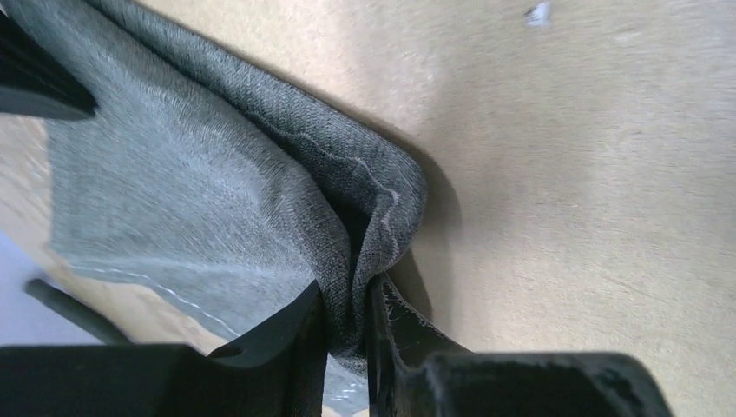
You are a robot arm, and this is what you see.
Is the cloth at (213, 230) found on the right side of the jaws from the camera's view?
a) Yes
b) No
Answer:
b
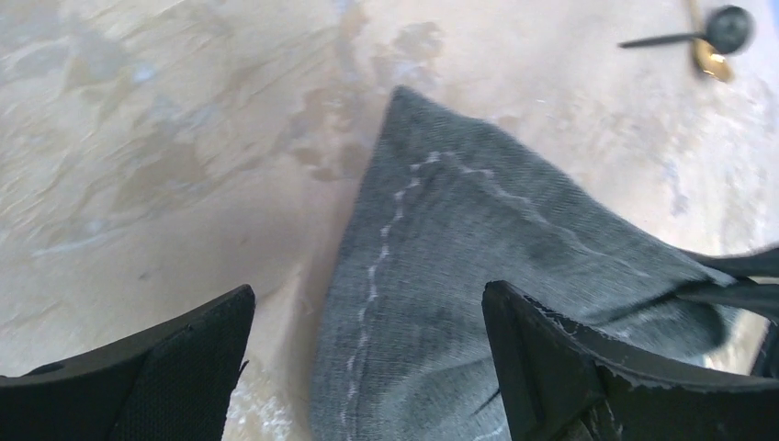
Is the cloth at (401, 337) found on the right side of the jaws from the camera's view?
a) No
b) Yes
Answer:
b
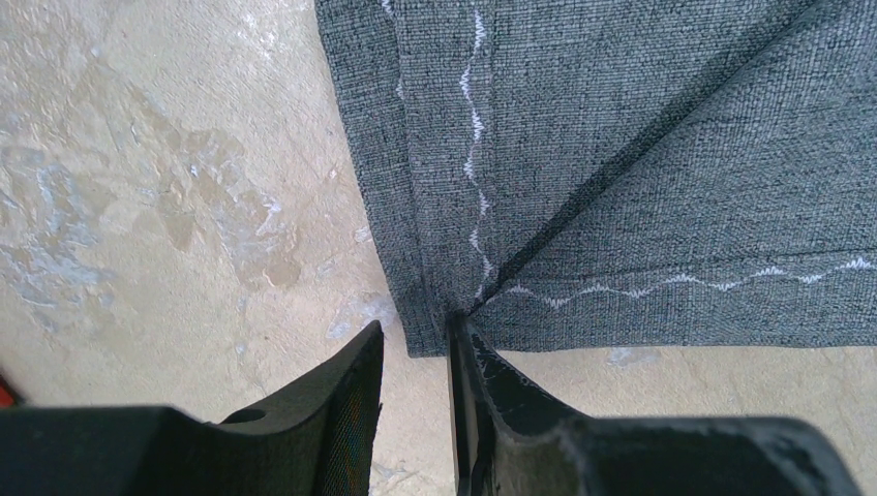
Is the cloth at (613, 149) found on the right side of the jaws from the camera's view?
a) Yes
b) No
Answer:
a
